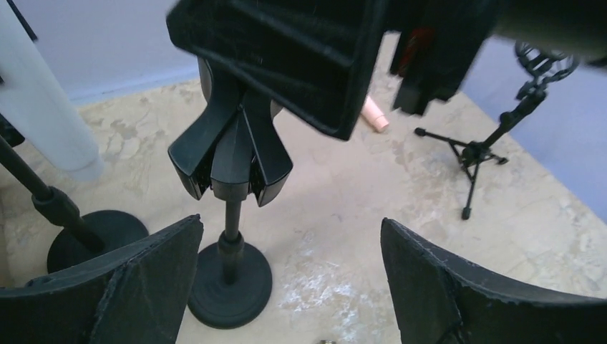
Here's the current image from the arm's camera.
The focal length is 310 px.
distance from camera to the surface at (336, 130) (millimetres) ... 89
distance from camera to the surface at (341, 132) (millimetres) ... 89
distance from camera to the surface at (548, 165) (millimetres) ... 655
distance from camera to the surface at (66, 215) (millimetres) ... 282
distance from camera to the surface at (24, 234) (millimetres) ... 378
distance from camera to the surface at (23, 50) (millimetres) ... 152
